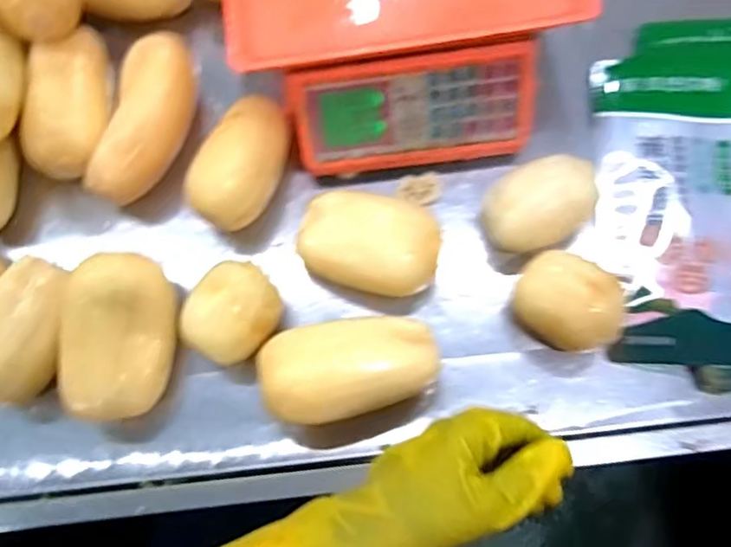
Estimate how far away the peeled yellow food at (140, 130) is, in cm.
59.6
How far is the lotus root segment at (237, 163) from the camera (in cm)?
58.2
